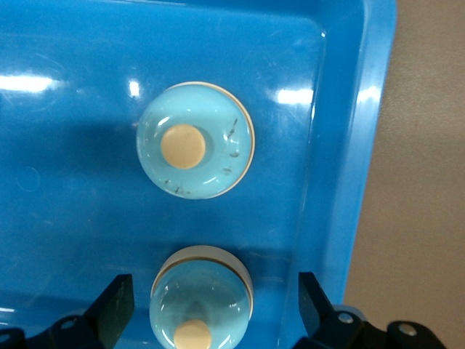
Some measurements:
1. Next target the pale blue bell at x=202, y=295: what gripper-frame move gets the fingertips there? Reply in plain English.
Looks like 0.3 inches to the left, 0.1 inches down and 0.5 inches back.
